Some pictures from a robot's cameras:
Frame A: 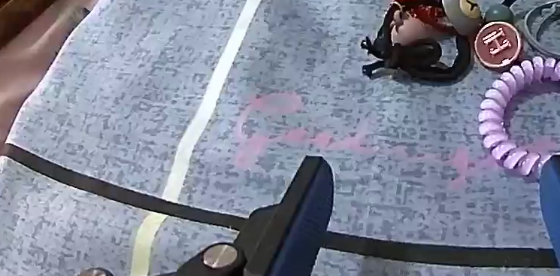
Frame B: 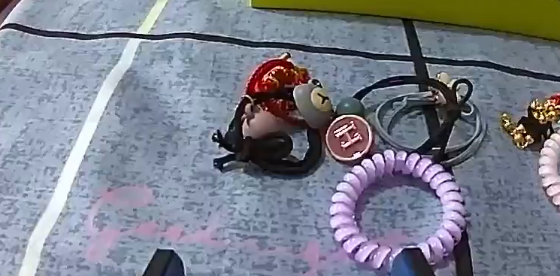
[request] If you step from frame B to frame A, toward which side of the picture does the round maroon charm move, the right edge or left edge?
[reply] right edge
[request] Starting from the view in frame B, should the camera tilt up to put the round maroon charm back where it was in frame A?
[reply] no
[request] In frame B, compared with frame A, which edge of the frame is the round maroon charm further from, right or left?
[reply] right
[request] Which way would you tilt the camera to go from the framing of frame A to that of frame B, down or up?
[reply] up
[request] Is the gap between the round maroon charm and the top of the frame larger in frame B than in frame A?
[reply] yes
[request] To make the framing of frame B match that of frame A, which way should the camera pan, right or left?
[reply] left
